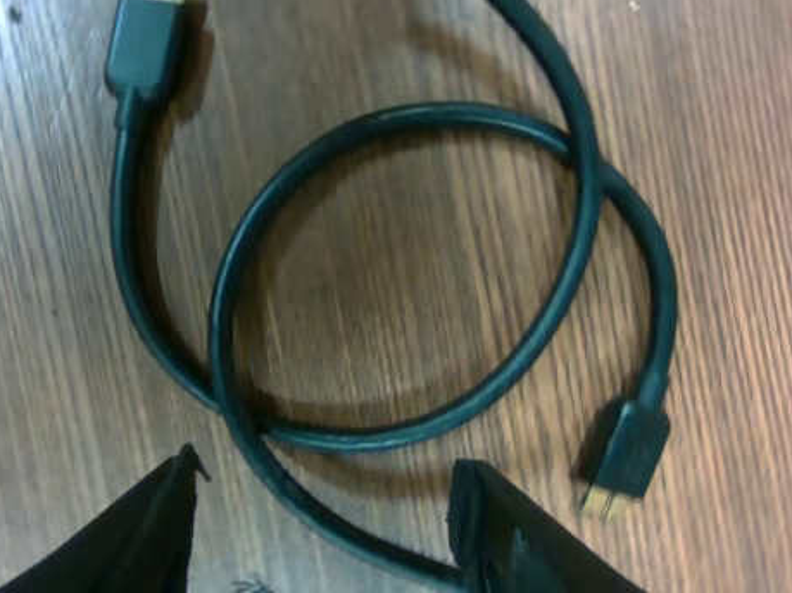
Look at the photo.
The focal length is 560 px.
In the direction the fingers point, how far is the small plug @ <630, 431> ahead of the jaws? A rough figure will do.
3 centimetres.

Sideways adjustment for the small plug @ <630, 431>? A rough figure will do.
Right: 7 centimetres.

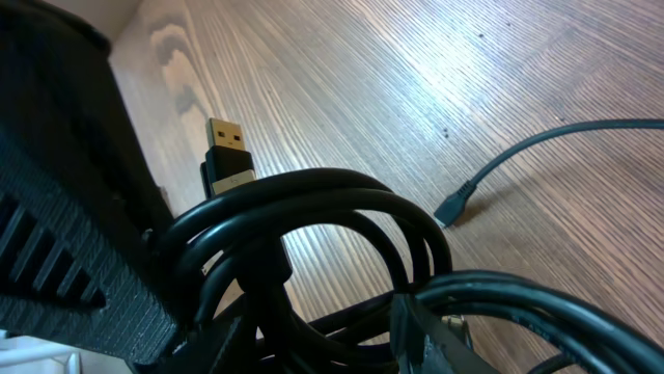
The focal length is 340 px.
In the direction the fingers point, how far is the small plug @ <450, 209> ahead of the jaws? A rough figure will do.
16 centimetres.

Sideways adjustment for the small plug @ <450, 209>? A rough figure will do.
Right: 9 centimetres.

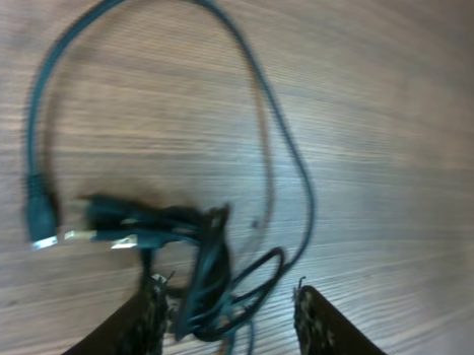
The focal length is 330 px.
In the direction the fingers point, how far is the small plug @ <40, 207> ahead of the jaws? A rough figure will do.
9 centimetres.

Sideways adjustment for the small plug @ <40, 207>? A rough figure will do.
Left: 11 centimetres.

